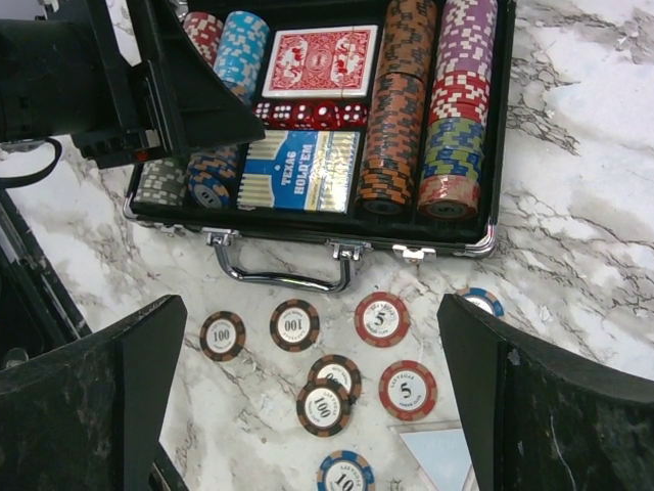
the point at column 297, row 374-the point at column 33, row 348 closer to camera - The point at column 297, row 374
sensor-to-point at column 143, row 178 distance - 14 inches
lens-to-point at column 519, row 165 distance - 13 inches
